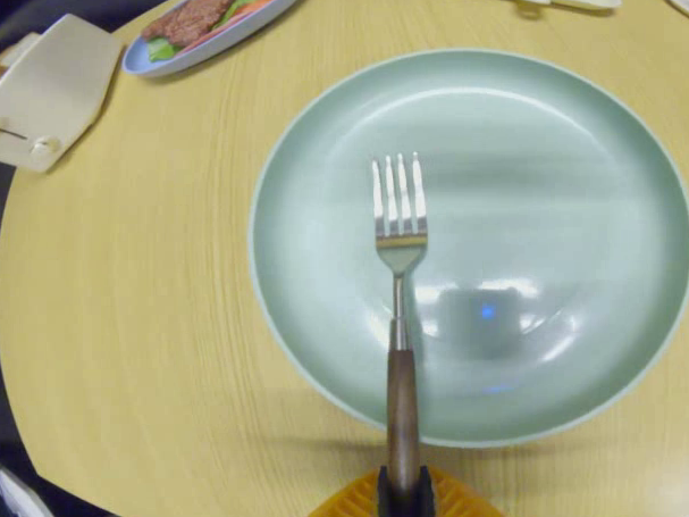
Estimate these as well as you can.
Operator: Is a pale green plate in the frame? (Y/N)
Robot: Y.
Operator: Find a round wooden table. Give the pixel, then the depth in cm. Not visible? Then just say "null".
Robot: (137, 330), 21.8 cm
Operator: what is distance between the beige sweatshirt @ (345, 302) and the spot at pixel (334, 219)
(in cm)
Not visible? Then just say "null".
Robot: null
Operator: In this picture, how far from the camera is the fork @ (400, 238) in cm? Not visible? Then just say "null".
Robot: Around 16.4 cm.
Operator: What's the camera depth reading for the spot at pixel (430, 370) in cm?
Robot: Around 15.0 cm.
